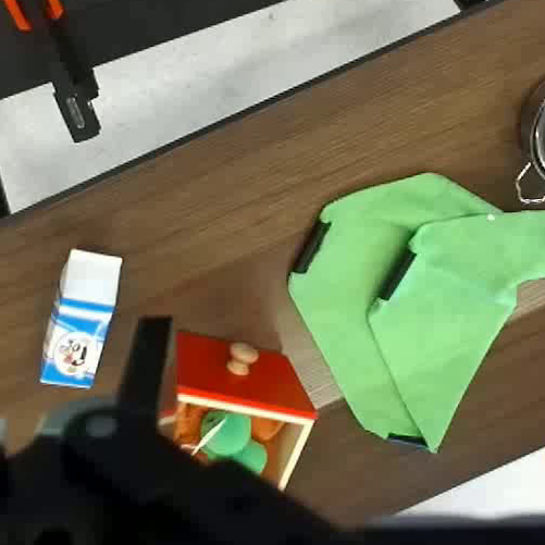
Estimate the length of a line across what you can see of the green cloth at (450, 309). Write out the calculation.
Actual span ≈ 18.9 cm
Edges: (393, 380), (532, 211)
Span in the image = √((532 − 393)² + (380 − 211)²) = 219 px
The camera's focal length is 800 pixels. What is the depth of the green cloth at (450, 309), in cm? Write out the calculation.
Distance = focal length × actual span / span in the image = 800 × 18.9 / 219 = 69.0 cm
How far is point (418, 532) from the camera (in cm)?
9.5
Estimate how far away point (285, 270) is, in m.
0.645
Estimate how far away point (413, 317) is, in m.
0.684
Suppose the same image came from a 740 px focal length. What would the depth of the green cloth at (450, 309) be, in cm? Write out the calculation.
Distance = focal length × actual span / span in the image = 740 × 18.9 / 219 = 63.9 cm
